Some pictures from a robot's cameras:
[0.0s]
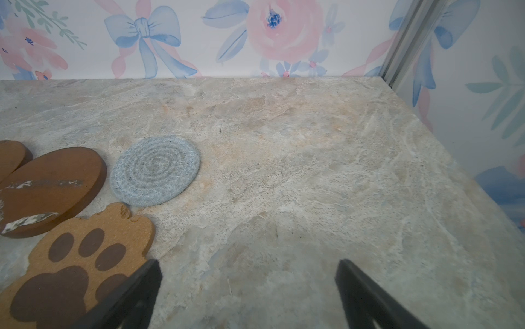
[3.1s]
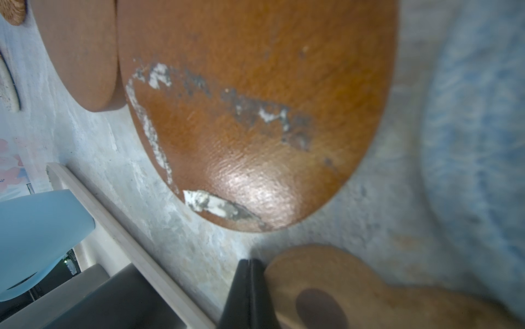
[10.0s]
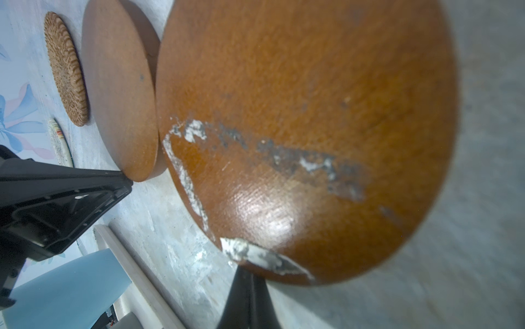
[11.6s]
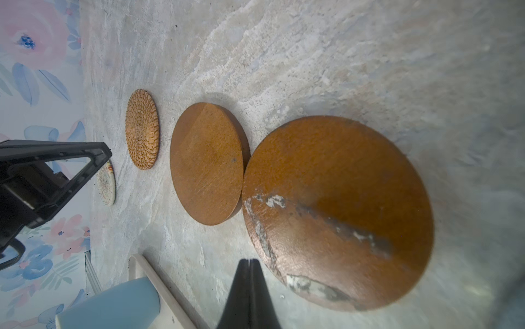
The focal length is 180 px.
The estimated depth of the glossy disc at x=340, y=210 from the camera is 102 millimeters.
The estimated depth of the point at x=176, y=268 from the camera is 246 millimeters.
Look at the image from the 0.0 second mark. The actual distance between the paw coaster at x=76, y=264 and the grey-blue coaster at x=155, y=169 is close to 104 millimeters.
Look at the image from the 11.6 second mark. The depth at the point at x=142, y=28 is 244 millimeters.
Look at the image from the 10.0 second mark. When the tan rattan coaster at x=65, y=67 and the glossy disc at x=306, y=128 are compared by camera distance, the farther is the tan rattan coaster.
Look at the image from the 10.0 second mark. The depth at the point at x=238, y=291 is 71 millimeters.
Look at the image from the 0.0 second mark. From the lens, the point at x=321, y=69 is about 406 millimeters away.
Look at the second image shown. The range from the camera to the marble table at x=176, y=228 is 129 millimeters.
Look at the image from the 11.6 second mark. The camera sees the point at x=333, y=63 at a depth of 108 millimeters.
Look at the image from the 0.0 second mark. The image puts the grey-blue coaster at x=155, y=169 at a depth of 222 millimeters.
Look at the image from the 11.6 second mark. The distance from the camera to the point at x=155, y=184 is 262 millimeters.
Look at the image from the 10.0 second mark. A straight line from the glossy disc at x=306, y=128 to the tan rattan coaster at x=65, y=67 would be 273 millimeters long.
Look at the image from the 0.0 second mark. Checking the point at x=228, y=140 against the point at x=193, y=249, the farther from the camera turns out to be the point at x=228, y=140.
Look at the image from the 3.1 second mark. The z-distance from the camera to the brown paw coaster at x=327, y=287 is 69 millimeters.
